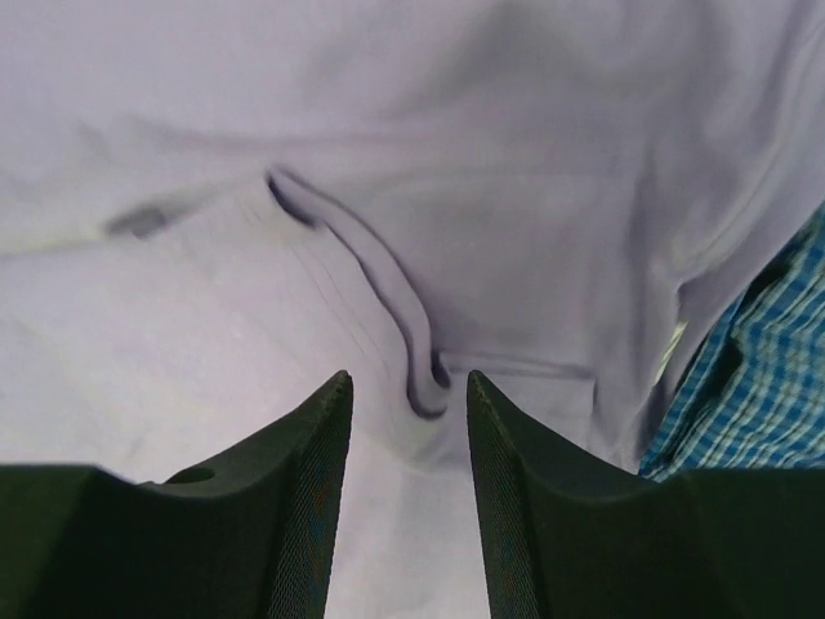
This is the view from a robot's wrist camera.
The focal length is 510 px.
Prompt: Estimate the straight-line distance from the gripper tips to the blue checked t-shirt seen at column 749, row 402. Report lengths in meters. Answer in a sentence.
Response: The Euclidean distance from the gripper fingertips to the blue checked t-shirt seen at column 749, row 402 is 0.095m.

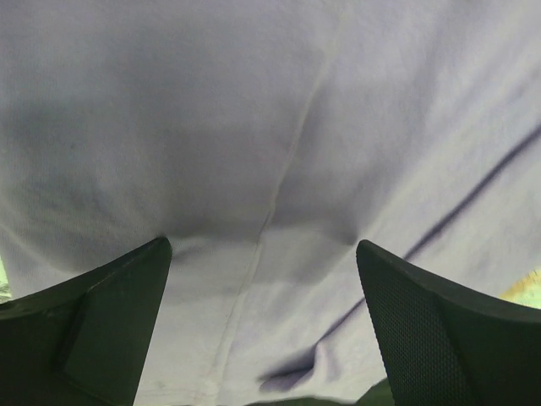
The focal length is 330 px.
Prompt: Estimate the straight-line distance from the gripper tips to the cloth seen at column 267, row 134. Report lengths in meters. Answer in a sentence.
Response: The Euclidean distance from the gripper fingertips to the cloth seen at column 267, row 134 is 0.055m.

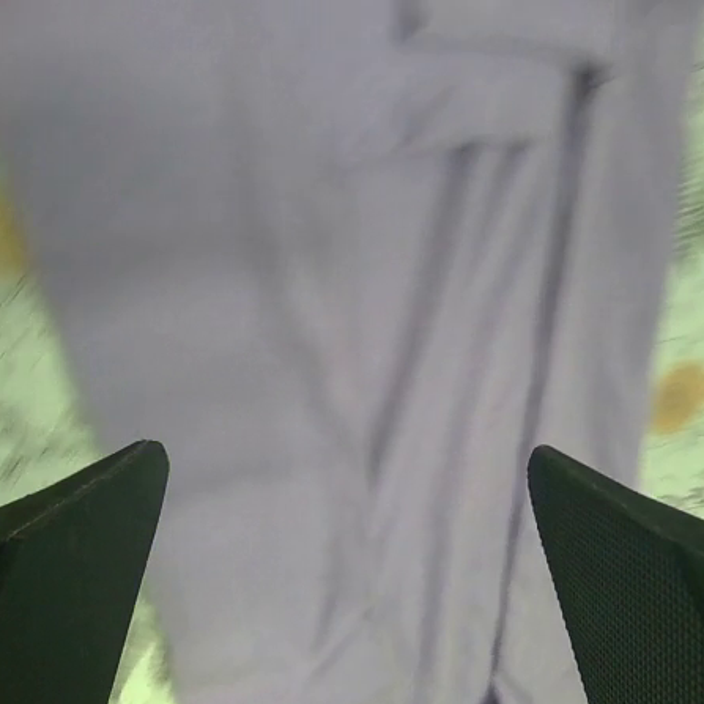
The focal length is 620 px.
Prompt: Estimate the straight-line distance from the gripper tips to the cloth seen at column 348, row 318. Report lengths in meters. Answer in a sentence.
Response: The Euclidean distance from the gripper fingertips to the cloth seen at column 348, row 318 is 0.113m.

